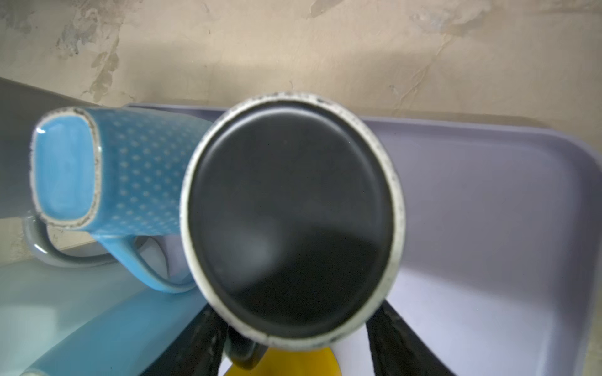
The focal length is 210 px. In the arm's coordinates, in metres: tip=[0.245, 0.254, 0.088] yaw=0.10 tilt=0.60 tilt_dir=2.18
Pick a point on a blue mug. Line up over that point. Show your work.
Blue mug: pixel (109, 157)
Where the gripper would land: (295, 306)
Error right in the picture ≈ -0.068 m
Error up in the picture ≈ 0.061 m
Picture right, in the arm's axes = (cos(yaw), sin(yaw)) = (cos(0.10), sin(0.10)) = (0.995, 0.100)
Picture up, in the arm's axes = (-sin(yaw), cos(yaw)) = (-0.100, 0.995)
Move = error right · picture right + error up · picture up = -0.068 · (0.995, 0.100) + 0.061 · (-0.100, 0.995) = (-0.074, 0.054) m
Target = tip + move = (0.245, 0.254) + (-0.074, 0.054) = (0.171, 0.308) m
Length of the move = √((-0.074)² + 0.054²) = 0.092 m
Lined up before moving (within 0.02 m)? 0.092 ≥ 0.02, so no
